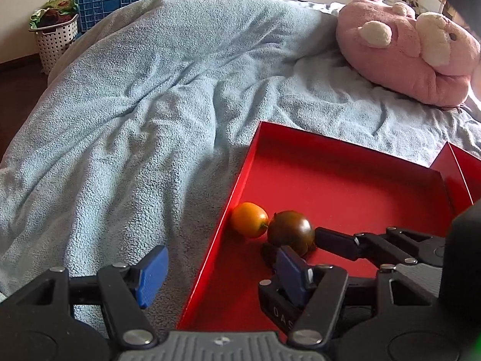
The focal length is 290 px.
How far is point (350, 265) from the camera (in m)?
0.238
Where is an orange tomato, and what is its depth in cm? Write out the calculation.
Position in the image: (248, 218)
Endpoints: (232, 210), (266, 229)
Span in pixels = √((266 − 232)² + (229 − 210)²) = 39 px
True span ≈ 3.3 cm
Depth = focal length × true span / span in pixels = 290 × 3.3 / 39 = 24.5 cm
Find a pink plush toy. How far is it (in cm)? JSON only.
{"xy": [429, 59], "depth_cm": 45.9}
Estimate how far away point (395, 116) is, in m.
0.469
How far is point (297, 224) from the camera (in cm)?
22.3
